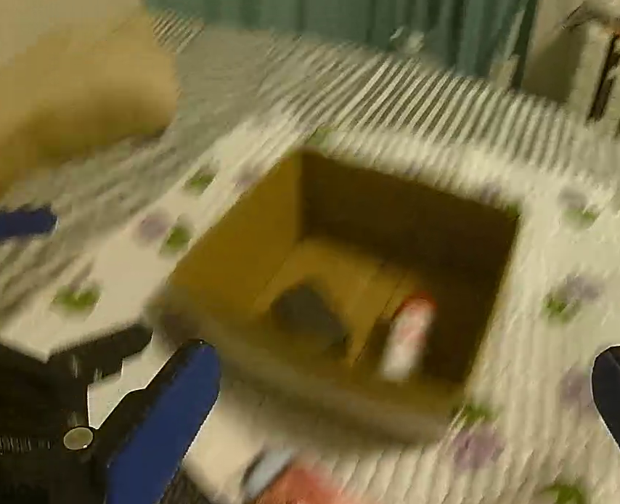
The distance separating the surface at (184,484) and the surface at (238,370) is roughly 0.116m.
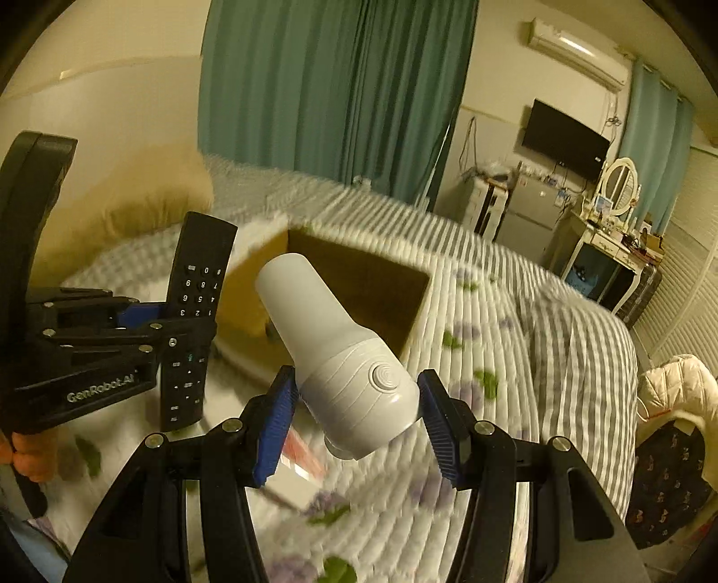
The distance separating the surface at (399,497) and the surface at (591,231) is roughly 2.127m.
